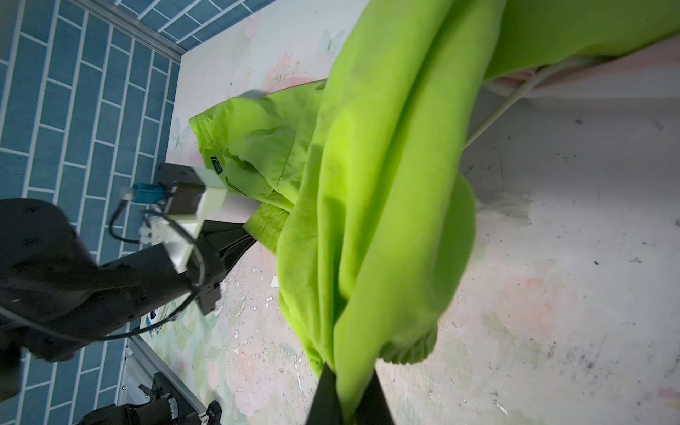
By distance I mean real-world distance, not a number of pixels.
As the crow flies, pixel <255, 55> to pixel <561, 110> is 0.48 m.
The camera depth at pixel <549, 262> is 0.20 m.
Comparing pixel <561, 110> with pixel <190, 140>, the object at greater depth is pixel <190, 140>.
